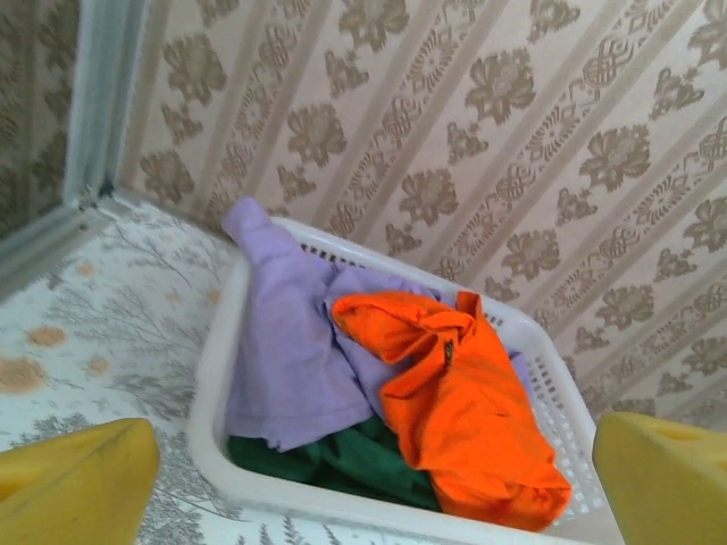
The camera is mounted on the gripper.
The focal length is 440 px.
[request] Which vertical way does the arm shift, in its camera's picture, to aim straight at the green shirt located at (x=352, y=460)?
[reply] down
[request] Fingertips to the orange shirt located at (x=477, y=409): how far?
[reply] around 25.3 centimetres
[request] Horizontal alignment with the lavender shirt located at (x=284, y=352) requires moving which way, left or right?
[reply] left
[request] Suppose you drive the end effector forward by 40 centimetres. Would you still come up short of the lavender shirt located at (x=284, y=352)?
[reply] no
[request] is the green shirt located at (x=352, y=460) more right than the gripper fingers
[reply] no
